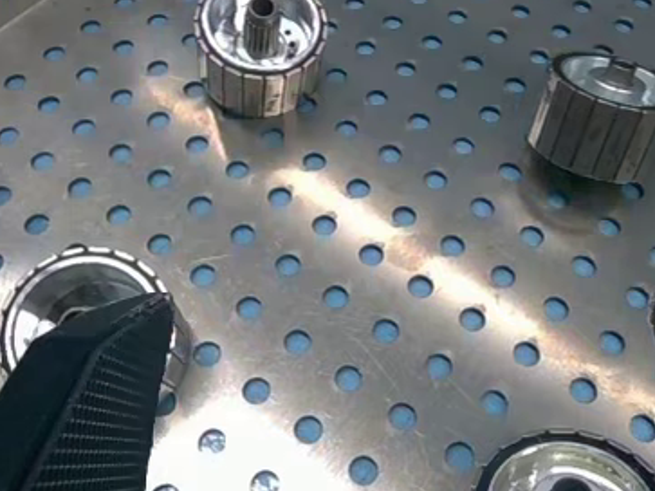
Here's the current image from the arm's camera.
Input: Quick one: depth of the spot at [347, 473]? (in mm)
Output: 168 mm
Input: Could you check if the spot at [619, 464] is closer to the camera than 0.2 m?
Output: yes
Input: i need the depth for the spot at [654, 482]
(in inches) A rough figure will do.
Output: 6 in
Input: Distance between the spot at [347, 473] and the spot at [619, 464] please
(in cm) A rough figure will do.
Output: 6 cm
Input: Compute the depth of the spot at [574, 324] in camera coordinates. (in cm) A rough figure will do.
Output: 19 cm
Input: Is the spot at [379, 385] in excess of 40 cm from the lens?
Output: no
